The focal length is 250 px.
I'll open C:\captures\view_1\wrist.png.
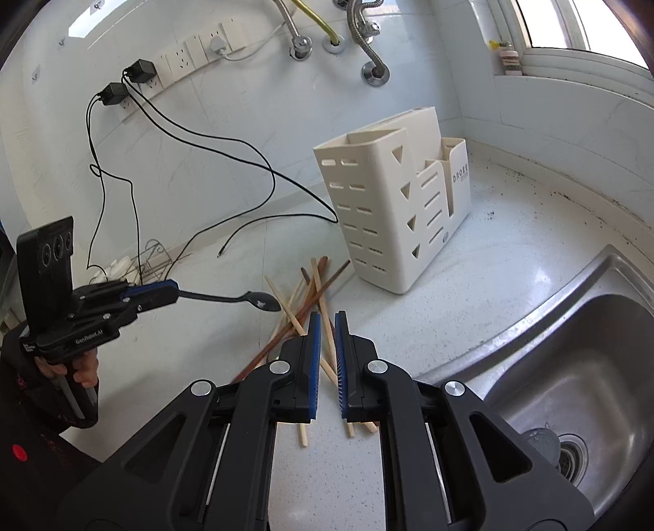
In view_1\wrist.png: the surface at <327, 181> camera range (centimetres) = 24.2
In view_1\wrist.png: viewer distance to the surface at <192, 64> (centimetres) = 35.5
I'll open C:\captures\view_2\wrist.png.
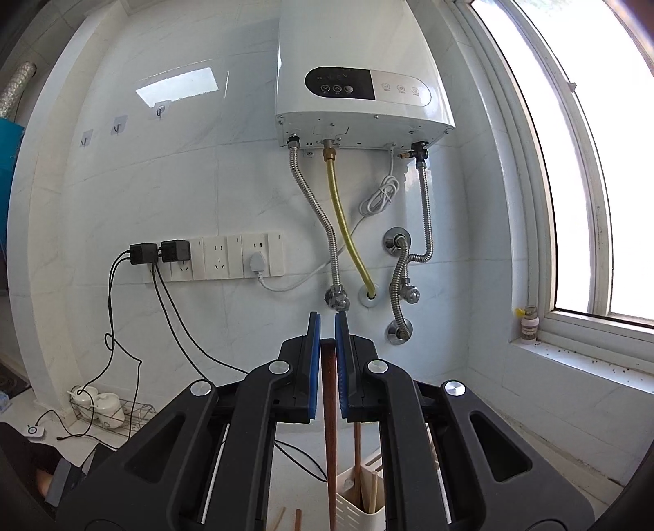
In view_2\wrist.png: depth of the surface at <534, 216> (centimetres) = 40.8
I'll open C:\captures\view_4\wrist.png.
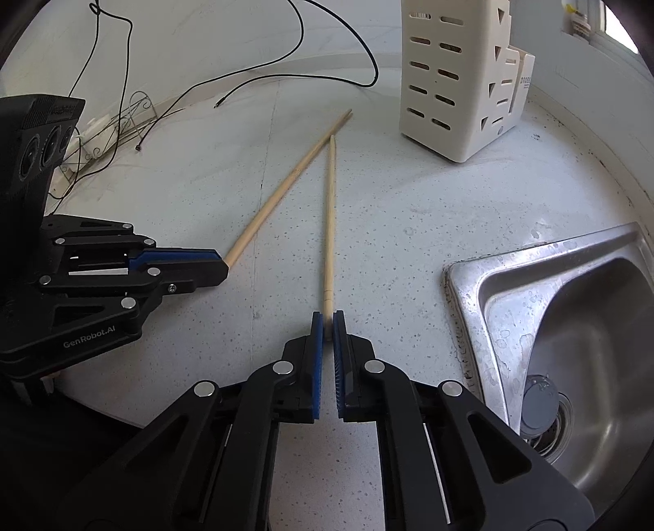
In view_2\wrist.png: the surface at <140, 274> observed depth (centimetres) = 47.2
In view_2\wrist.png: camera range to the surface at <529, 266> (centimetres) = 42.9
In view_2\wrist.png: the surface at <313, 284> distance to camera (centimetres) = 52.2
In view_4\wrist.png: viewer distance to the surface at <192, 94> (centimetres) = 39.6
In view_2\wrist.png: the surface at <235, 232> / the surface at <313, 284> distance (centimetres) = 19.5
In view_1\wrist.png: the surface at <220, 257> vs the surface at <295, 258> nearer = surface at <295, 258>
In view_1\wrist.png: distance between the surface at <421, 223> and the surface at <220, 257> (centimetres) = 41.7
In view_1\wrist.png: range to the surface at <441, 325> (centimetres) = 22.3
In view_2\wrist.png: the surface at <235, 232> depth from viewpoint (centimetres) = 49.8
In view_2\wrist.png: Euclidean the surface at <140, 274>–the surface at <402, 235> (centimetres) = 60.8
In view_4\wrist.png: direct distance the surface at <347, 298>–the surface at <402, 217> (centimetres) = 7.2
